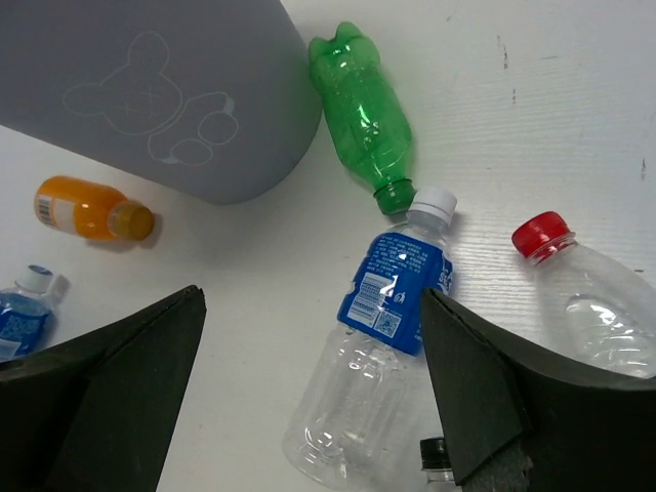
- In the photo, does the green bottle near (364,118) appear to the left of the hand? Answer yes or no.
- No.
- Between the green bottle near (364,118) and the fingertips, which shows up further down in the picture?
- The fingertips are further down in the picture.
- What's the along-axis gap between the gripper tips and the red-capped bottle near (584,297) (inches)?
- Measured along the approach axis, the fingertips are short of the red-capped bottle near (584,297) by 2.4 inches.
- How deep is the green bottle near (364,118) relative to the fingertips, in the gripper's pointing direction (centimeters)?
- For the fingertips to be even with the green bottle near (364,118), the arm must advance 20.3 centimeters.
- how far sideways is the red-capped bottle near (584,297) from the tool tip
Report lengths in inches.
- The sideways correction needed to align the end effector with the red-capped bottle near (584,297) is 6.9 inches to the right.
